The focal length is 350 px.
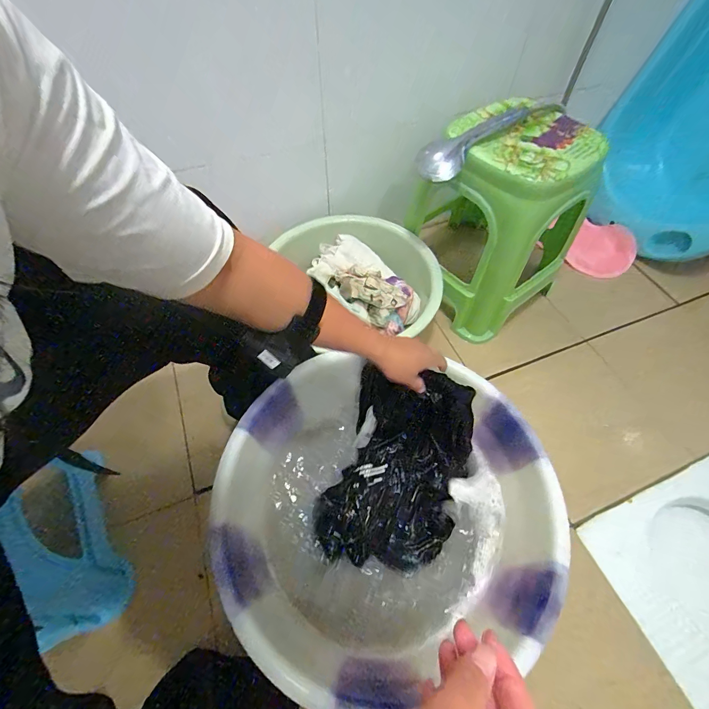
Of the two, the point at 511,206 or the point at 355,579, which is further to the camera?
the point at 511,206

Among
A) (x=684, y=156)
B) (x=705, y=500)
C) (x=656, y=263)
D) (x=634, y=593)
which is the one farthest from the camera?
(x=656, y=263)

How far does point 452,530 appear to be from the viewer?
21.64 inches

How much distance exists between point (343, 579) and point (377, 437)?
0.219 metres

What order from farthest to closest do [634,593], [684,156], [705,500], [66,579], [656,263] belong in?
[656,263] > [684,156] > [705,500] > [634,593] > [66,579]

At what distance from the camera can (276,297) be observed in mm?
348

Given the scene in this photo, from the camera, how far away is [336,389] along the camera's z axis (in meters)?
0.639

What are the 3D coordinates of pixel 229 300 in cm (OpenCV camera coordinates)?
(-12.2, -5.2, 34.2)

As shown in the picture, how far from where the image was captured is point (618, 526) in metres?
0.611

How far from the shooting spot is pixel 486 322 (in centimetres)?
77.6

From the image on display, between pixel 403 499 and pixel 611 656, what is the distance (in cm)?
37.2

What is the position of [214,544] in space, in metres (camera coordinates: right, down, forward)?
(-0.179, 0.244, 0.451)

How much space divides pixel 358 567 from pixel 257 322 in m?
0.415

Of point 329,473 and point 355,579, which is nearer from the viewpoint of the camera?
point 355,579

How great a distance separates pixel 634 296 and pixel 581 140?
446 millimetres

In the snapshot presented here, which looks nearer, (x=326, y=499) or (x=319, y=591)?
(x=319, y=591)

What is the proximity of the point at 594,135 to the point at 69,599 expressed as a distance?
3.577ft

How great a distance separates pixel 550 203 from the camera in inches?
22.46

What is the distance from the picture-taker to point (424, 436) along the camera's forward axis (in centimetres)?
58.8

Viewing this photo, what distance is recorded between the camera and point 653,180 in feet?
2.919

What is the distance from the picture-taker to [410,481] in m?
0.582

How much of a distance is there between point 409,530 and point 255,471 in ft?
0.862

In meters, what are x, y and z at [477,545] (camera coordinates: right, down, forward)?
(0.188, 0.294, 0.541)
